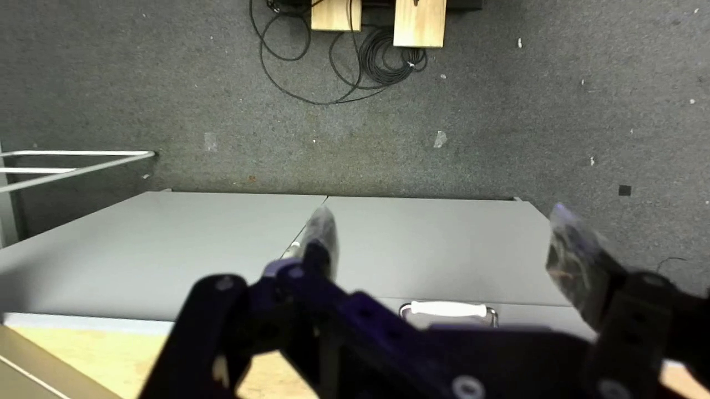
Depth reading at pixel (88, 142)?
1.41 meters
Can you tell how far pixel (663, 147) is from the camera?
1.13 meters
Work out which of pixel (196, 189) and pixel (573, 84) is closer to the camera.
pixel (573, 84)
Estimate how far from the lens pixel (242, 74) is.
1.27 meters
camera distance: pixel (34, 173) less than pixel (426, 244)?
no
